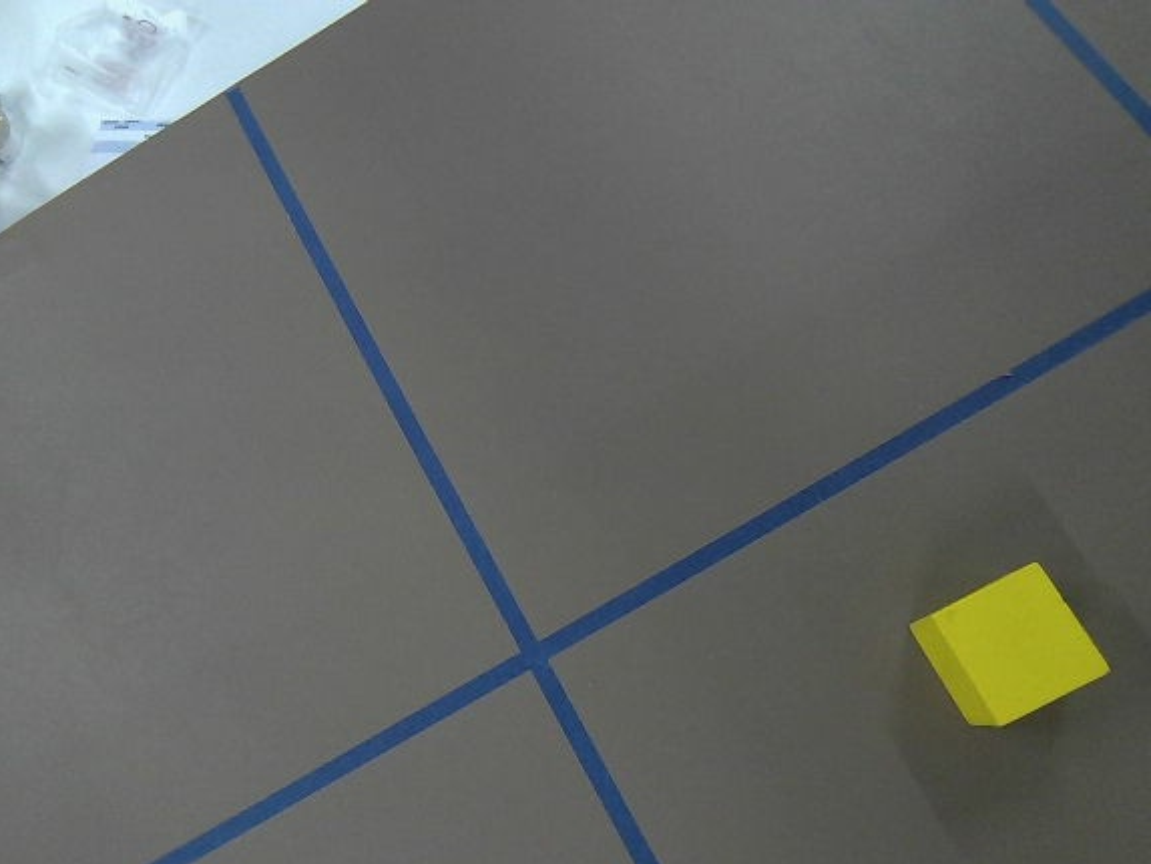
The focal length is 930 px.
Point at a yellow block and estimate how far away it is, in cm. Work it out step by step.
Pixel: (1005, 648)
Endpoints: (945, 682), (1073, 615)
Size in the image = sqrt((1073 - 945)^2 + (682 - 615)^2) = 144 px
Physical size: about 5.9 cm
Depth = focal length * physical size / size in the image = 930 * 5.9 / 144 = 38.1 cm
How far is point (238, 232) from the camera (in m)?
0.560
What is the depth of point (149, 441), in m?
0.541
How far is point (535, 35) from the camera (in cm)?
54.9
